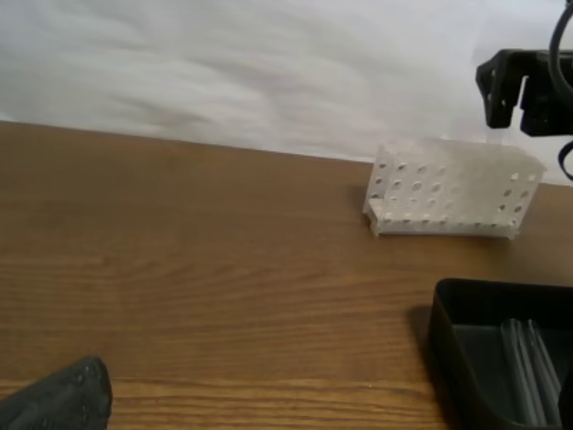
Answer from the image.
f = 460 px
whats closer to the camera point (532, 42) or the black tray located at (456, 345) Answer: The black tray located at (456, 345)
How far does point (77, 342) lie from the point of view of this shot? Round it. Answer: 33 centimetres
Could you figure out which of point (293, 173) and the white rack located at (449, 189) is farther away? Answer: Point (293, 173)
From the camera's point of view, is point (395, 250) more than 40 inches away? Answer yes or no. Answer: No
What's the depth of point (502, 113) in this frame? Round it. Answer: 38 centimetres
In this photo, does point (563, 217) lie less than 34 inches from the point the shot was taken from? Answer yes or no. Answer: Yes
